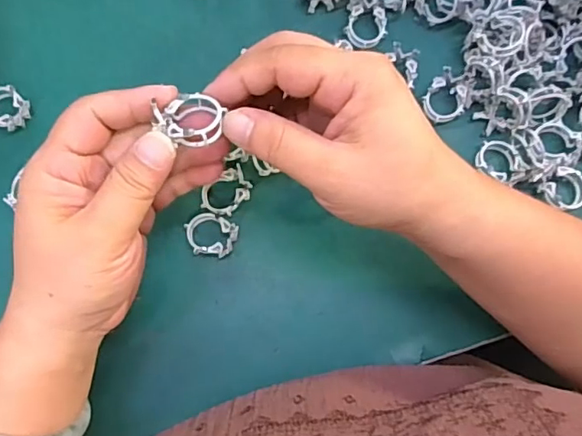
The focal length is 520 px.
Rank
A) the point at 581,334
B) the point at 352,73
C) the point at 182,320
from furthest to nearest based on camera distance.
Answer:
the point at 182,320 → the point at 581,334 → the point at 352,73

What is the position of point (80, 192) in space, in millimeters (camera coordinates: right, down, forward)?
(-93, -11, 225)

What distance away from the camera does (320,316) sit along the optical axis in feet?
1.046

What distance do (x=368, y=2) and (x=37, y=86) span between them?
0.225m

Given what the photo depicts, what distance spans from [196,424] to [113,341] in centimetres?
7.6

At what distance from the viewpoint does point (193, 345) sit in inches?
12.11

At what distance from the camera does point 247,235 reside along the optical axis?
0.325 metres

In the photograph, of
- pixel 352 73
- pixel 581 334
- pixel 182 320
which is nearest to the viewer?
pixel 352 73

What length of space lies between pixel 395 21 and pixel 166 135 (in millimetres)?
211

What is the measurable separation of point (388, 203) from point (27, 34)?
0.276m

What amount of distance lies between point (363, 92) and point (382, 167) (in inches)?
1.23

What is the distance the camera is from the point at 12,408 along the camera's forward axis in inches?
8.85

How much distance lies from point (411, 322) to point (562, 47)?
0.201 meters

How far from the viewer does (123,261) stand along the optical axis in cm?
22.3

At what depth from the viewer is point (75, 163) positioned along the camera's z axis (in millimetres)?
223

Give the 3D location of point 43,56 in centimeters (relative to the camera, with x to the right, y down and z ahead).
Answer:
(-16.6, -10.8, 34.1)

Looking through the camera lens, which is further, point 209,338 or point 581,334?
point 209,338

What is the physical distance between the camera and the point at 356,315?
32.0 cm

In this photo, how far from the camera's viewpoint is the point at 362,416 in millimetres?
246

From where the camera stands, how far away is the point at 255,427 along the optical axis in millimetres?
242

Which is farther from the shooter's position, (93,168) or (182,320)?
(182,320)

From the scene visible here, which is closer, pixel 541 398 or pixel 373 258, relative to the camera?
pixel 541 398

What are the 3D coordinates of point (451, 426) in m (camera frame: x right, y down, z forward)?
(0.066, 0.086, 0.218)
